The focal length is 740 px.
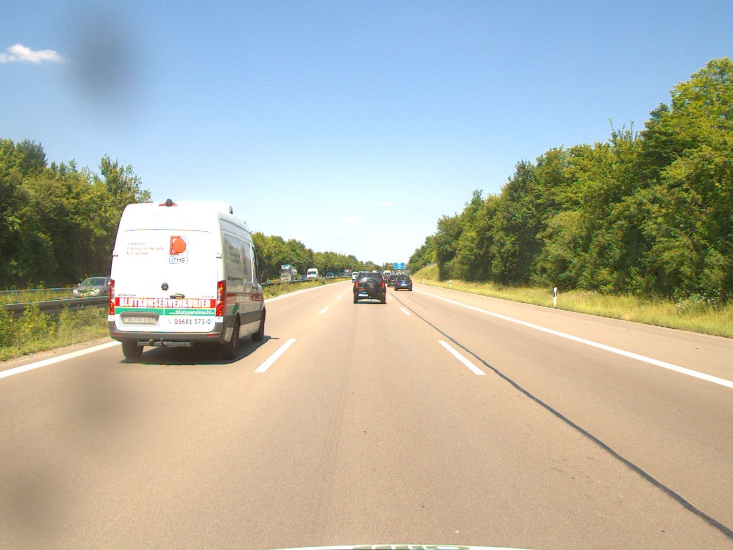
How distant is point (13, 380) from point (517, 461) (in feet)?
24.8

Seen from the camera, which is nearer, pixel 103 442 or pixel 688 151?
pixel 103 442

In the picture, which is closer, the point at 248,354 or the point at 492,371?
the point at 492,371

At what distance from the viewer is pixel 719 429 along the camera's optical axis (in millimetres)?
7558

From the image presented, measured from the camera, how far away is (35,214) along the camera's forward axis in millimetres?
66978

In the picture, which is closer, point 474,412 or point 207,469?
point 207,469

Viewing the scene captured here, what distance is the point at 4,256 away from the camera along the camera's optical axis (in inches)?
2484

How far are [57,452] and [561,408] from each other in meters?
5.54

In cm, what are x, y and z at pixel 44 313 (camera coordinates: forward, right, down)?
(1647, -715, 82)

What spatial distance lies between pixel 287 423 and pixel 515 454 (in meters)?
2.48

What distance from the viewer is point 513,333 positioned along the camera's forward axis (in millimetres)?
20096

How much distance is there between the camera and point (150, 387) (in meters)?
10.1

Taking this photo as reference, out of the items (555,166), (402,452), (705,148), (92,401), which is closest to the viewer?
(402,452)

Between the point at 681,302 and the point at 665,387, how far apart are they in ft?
68.9

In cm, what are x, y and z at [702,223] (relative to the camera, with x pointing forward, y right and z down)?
(3089, 1410, -205)

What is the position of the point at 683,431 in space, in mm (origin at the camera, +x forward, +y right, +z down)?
(7420, 3186, 1498)

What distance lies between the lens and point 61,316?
1809cm

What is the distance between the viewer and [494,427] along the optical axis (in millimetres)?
7487

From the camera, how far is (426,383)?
10.6 metres

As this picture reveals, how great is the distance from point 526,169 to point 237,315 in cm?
5306

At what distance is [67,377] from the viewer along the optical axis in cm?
1072

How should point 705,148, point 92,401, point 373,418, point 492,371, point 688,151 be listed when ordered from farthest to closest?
1. point 688,151
2. point 705,148
3. point 492,371
4. point 92,401
5. point 373,418

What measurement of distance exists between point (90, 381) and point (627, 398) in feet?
23.8
